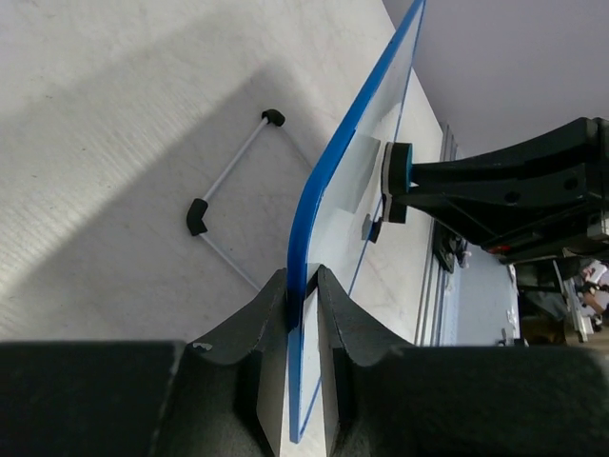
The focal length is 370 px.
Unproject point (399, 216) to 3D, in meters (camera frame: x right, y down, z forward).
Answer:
(0.075, -0.015, 0.306)

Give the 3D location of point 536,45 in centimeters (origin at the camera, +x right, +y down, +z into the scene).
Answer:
(44.8, -37.0, 72.2)

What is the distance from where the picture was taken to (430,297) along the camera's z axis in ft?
1.853

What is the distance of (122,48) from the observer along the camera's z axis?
0.235m

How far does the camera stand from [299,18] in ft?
1.383

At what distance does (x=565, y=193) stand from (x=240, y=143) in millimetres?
231

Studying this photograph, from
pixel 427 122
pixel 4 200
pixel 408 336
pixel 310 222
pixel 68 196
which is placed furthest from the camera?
pixel 427 122

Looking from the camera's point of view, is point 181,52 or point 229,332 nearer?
point 229,332

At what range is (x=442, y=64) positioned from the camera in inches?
31.22

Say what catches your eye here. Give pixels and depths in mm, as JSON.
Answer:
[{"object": "eraser", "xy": [398, 168], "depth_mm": 268}]

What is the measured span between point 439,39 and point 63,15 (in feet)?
2.431

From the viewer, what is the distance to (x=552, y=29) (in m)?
0.697

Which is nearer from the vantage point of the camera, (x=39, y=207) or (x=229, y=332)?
(x=229, y=332)

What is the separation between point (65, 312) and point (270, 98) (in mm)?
250

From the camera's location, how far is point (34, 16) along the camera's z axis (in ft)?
0.650

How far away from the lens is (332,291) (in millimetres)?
114

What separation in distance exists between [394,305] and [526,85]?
2.031ft

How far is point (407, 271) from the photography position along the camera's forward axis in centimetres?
51.9
